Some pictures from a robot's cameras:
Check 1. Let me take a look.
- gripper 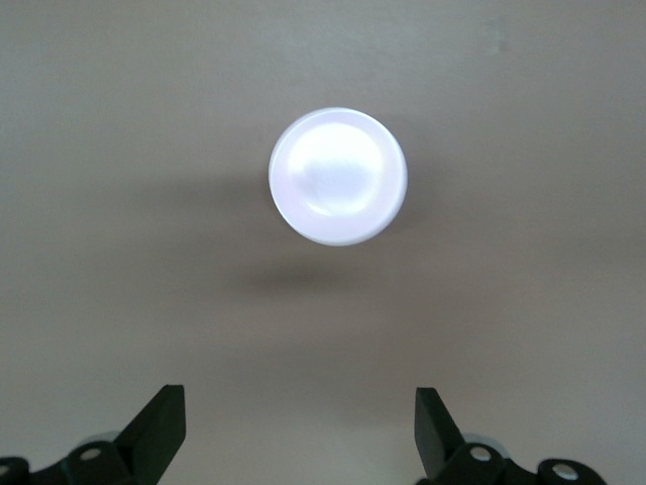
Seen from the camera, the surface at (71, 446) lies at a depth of 48.8 cm.
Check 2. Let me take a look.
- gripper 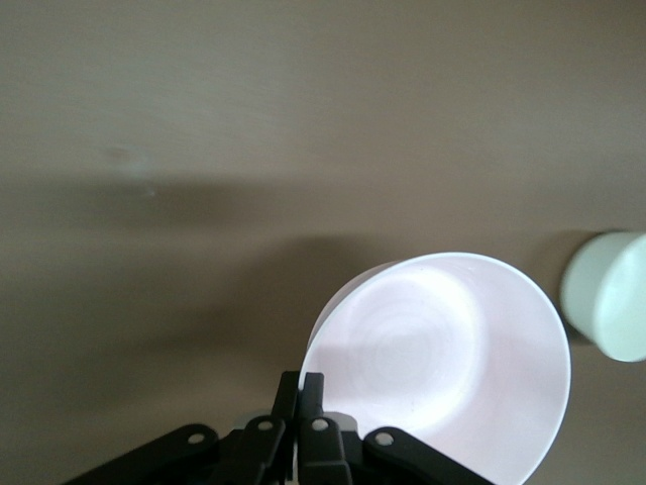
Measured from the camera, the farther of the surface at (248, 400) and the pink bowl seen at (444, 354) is the surface at (248, 400).
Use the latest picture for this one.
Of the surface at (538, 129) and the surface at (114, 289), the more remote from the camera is the surface at (538, 129).
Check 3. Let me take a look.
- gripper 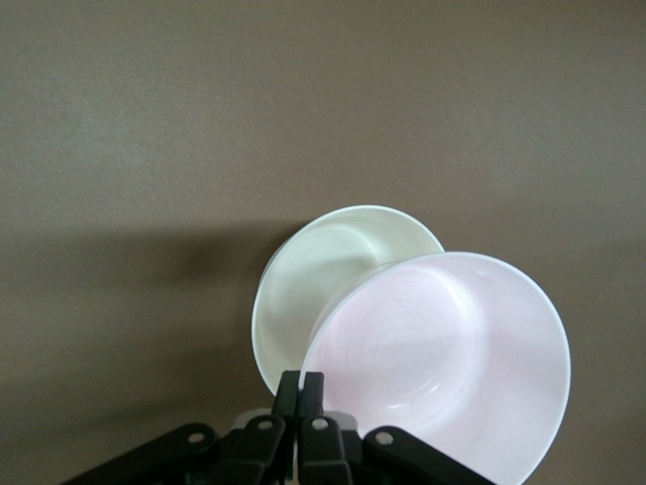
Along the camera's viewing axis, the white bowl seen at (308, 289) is 24.0 cm out.
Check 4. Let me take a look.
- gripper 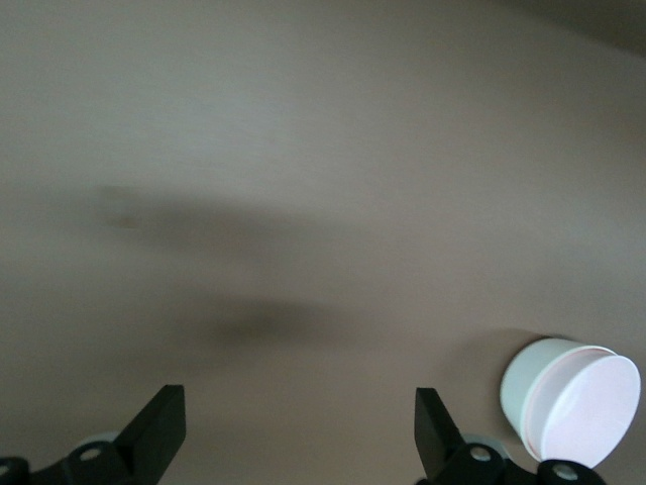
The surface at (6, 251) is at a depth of 25.5 cm.
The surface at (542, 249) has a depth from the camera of 36.0 cm.
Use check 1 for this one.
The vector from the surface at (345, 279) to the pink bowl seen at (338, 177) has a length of 11.1 cm.
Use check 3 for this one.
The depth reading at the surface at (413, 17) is 24.2 cm.
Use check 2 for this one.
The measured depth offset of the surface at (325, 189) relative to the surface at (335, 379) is 7.6 cm.
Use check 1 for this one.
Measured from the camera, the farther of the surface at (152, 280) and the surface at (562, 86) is the surface at (152, 280).
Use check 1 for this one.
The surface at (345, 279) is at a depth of 42.3 cm.
